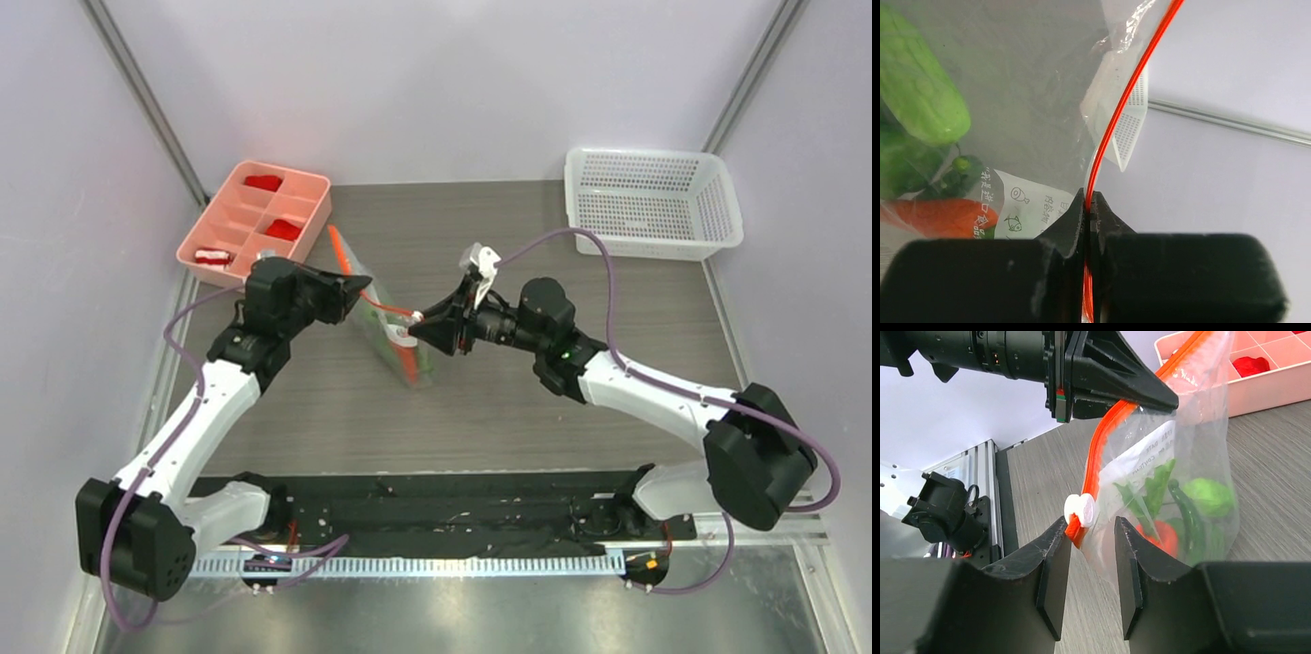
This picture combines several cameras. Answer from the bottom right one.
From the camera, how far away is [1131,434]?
0.629 feet

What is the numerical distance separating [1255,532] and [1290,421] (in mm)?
229

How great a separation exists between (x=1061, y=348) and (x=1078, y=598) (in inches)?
12.40

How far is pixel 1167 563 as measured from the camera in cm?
8.2

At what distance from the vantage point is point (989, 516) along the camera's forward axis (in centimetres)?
51.8

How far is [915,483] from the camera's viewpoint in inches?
14.69

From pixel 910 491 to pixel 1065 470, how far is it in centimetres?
26.9

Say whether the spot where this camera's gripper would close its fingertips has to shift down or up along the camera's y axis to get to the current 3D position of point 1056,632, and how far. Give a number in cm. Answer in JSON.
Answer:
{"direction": "down", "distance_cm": 3.5}

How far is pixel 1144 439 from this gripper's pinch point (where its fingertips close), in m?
0.083

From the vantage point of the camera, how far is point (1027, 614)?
6.1 cm

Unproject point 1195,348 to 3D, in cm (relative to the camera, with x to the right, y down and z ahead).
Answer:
(8.3, -12.0, 21.9)

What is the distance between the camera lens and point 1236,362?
48.4 centimetres

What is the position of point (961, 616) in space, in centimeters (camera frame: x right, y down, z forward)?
(-1.9, 1.8, 3.7)

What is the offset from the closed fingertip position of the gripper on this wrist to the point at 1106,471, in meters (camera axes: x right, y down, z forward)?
(0.009, -0.031, 0.025)

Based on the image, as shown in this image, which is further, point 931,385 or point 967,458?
point 967,458

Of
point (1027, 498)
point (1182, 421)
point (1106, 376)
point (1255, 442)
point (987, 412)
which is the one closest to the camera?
point (1106, 376)

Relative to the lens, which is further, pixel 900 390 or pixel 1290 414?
pixel 900 390

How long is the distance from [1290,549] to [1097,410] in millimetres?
301

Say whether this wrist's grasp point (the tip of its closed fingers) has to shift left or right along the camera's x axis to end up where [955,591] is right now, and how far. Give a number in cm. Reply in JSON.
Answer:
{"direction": "left", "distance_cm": 1.6}

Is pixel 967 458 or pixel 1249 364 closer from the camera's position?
pixel 1249 364

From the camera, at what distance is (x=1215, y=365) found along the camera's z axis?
0.752 ft

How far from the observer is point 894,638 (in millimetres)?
29

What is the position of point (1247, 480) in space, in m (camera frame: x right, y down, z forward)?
(0.233, -0.019, 0.404)

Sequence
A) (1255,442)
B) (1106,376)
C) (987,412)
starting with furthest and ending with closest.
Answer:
(987,412) > (1255,442) > (1106,376)

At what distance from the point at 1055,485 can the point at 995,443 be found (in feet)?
0.989

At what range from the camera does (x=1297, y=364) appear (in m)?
0.405

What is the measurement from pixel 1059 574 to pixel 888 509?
0.369 metres
